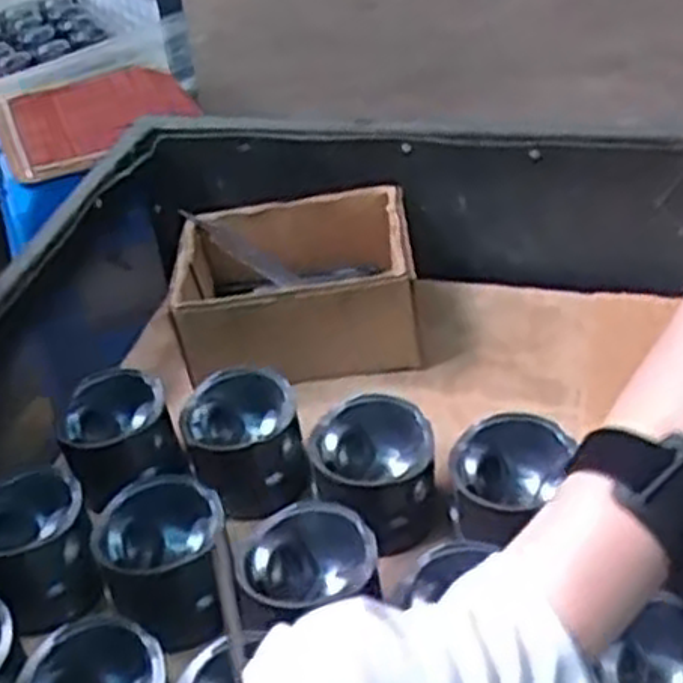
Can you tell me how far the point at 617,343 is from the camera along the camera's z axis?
0.844 meters

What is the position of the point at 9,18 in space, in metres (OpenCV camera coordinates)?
(-0.726, -0.706, 2.146)

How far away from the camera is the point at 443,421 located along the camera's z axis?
0.803 metres

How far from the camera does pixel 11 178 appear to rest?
4.330 ft

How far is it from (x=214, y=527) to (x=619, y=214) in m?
0.427

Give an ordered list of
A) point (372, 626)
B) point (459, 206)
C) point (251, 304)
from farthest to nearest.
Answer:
1. point (459, 206)
2. point (251, 304)
3. point (372, 626)

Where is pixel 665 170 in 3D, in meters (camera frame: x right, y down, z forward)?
(0.261, -0.138, 0.819)

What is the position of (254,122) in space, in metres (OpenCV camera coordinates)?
(-0.077, -0.196, 0.890)

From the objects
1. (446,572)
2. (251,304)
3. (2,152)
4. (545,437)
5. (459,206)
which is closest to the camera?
(446,572)

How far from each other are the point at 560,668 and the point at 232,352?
1.650 ft

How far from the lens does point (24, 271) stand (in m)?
0.736

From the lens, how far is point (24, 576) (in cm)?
64.1

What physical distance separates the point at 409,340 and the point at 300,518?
21.6cm

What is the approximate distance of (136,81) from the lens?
1.525 metres

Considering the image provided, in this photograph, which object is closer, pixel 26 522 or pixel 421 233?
pixel 26 522

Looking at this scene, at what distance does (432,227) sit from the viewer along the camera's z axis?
915mm

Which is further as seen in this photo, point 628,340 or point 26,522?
point 628,340

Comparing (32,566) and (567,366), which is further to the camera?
(567,366)

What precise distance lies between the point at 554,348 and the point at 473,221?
130 millimetres

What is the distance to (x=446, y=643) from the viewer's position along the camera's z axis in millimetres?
352

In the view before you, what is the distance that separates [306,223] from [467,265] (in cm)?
15.7

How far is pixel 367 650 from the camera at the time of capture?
1.163 feet

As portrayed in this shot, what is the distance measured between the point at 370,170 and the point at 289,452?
0.287 m
